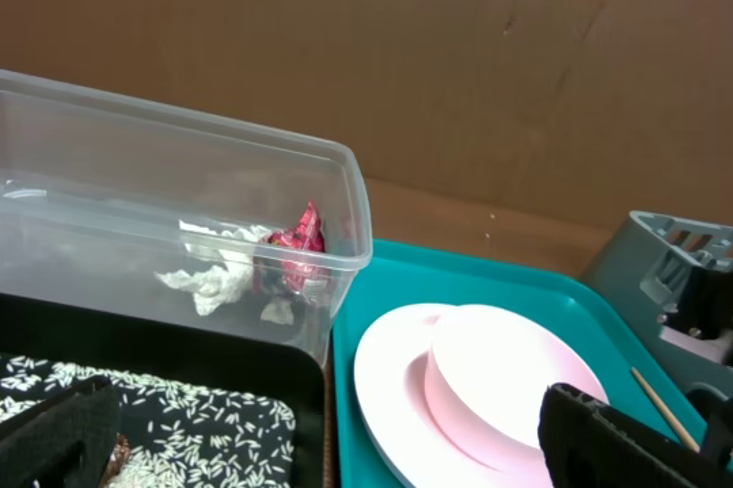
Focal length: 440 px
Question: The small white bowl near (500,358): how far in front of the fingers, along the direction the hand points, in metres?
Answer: 0.171 m

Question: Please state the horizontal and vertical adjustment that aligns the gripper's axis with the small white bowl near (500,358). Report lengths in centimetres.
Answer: 11.8 cm right, 13.4 cm down

